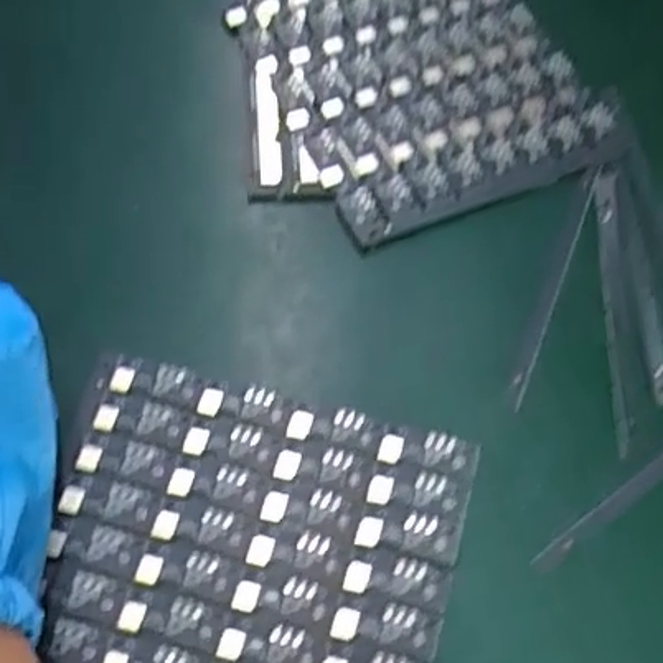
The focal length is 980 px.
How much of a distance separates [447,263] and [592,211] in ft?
0.16

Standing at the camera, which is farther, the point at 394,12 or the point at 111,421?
the point at 394,12

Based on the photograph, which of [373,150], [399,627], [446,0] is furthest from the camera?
[446,0]

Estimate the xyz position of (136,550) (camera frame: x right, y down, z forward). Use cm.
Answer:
(-4.9, 5.5, 24.4)

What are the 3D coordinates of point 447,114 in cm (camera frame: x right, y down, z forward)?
(3.7, -6.8, 31.7)

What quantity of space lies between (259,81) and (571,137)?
101 millimetres

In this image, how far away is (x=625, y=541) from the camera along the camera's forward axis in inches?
9.75

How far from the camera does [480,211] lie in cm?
30.3

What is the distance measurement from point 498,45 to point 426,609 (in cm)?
19.1

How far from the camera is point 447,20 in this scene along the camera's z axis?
0.34m

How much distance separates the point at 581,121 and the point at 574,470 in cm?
12.1

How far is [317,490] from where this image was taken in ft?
0.83

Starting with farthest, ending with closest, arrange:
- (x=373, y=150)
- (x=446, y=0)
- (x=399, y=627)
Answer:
(x=446, y=0), (x=373, y=150), (x=399, y=627)

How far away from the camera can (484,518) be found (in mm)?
249

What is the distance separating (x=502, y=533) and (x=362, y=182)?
0.12 metres

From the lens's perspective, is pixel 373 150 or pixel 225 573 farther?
pixel 373 150

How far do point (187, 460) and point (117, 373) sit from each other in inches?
1.26

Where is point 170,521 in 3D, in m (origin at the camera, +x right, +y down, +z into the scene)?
(-0.041, 0.049, 0.249)

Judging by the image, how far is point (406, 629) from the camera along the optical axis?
0.769ft

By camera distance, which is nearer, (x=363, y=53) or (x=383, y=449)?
(x=383, y=449)

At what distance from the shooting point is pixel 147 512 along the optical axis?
9.83 inches

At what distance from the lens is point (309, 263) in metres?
0.29

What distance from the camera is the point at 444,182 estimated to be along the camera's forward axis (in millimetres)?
303
